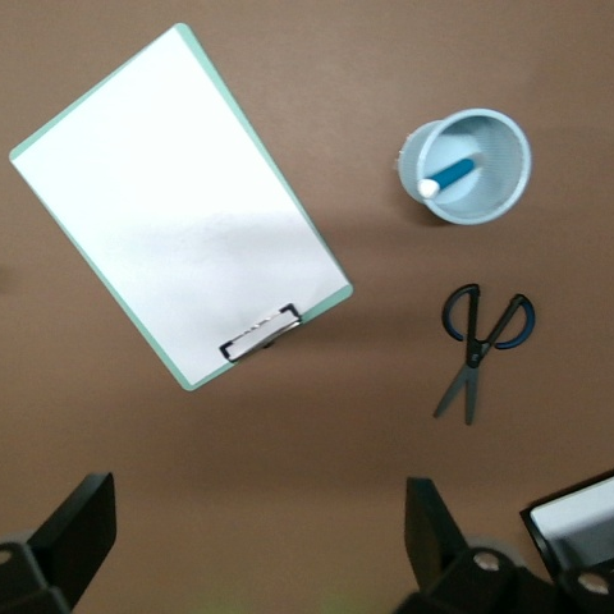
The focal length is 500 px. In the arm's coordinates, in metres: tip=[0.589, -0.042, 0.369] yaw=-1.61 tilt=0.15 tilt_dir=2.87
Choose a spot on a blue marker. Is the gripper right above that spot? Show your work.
Blue marker: pixel (429, 186)
Going straight down, the gripper lands at: (294, 276)
Offset right in the picture ≈ 0.108 m
Offset up in the picture ≈ 0.093 m
Picture right, in the arm's axes = (cos(yaw), sin(yaw)) = (cos(-1.61), sin(-1.61)) = (-0.039, -0.999)
Picture up, in the arm's axes = (-sin(yaw), cos(yaw)) = (0.999, -0.039)
Move = offset right × picture right + offset up × picture up = 0.108 × (-0.039, -0.999) + 0.093 × (0.999, -0.039) = (0.089, -0.112) m
Goal = tip + move = (0.589, -0.042) + (0.089, -0.112) = (0.678, -0.154) m
Distance to move = √(0.089² + (-0.112)²) = 0.143 m
Lined up (within 0.02 m)? 0.143 ≥ 0.02, so no
